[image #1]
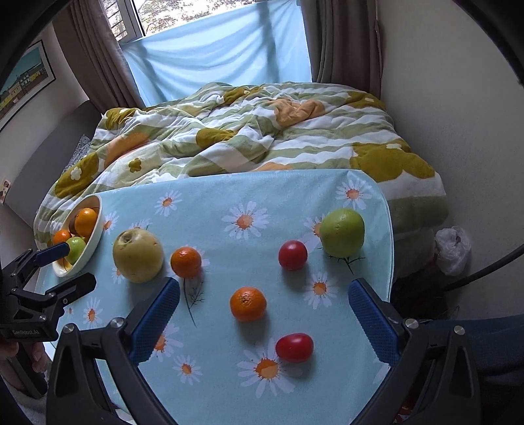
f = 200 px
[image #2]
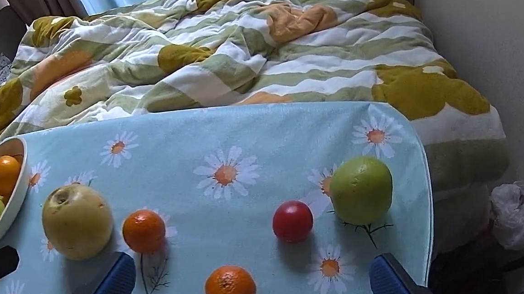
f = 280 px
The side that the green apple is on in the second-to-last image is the right.
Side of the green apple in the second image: right.
